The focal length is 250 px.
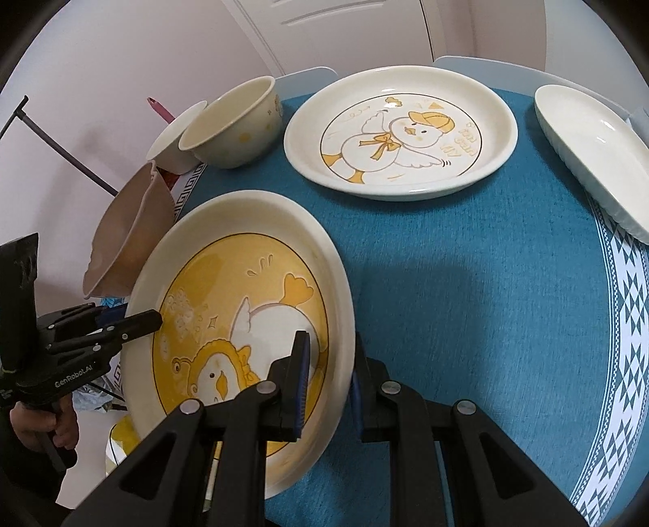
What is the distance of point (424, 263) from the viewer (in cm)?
13.1

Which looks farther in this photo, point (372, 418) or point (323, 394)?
point (323, 394)

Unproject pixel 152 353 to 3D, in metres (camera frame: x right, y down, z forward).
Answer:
(-0.144, 0.064, 0.166)

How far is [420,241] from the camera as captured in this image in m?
0.136

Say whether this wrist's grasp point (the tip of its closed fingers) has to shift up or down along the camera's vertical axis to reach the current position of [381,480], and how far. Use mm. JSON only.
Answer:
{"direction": "down", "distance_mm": 71}

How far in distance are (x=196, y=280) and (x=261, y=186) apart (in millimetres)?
97

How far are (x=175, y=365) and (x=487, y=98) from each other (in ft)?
1.051

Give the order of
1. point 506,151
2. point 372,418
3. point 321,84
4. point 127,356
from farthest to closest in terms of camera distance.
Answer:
1. point 321,84
2. point 127,356
3. point 506,151
4. point 372,418

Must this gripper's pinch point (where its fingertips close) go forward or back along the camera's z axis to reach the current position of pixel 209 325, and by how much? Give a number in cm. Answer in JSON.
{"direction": "forward", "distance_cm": 3.0}

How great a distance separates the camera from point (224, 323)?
0.156m

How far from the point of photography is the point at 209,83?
2.285 feet

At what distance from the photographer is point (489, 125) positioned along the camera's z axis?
13.0 centimetres

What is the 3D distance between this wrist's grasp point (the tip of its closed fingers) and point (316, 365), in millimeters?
12

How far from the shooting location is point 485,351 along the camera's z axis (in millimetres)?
103

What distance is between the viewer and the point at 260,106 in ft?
0.557

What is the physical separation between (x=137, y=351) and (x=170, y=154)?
233 mm

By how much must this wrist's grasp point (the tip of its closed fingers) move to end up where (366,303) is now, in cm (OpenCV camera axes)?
(2.2, -2.2, 0.6)

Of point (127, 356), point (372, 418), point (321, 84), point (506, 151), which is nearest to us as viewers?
point (372, 418)

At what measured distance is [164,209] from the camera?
0.203 meters

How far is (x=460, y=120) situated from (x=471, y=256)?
0.398ft

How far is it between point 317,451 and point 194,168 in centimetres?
33.4

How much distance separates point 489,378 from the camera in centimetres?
9.8

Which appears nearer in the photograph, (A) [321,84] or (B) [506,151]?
(B) [506,151]

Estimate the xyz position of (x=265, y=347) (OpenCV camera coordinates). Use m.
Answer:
(-0.035, 0.041, 0.140)

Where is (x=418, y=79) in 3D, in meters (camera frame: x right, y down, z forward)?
(0.089, -0.186, 0.167)

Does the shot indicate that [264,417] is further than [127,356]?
No

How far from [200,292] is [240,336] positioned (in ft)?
0.172
